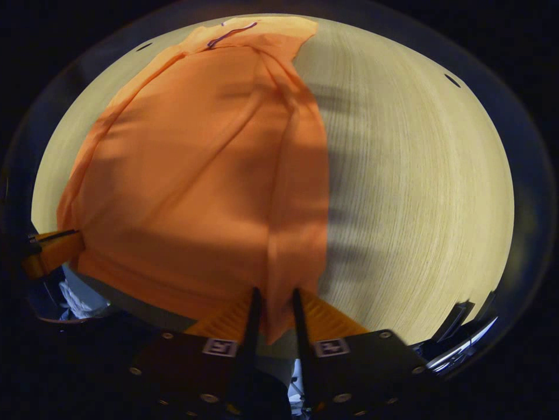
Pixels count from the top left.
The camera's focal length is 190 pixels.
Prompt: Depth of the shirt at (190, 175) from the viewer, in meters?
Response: 0.140

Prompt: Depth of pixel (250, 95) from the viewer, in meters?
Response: 0.145

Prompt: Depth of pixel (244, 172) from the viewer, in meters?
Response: 0.140

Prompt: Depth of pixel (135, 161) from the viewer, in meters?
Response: 0.143

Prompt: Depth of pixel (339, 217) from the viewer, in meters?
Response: 0.137

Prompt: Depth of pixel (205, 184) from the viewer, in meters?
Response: 0.141

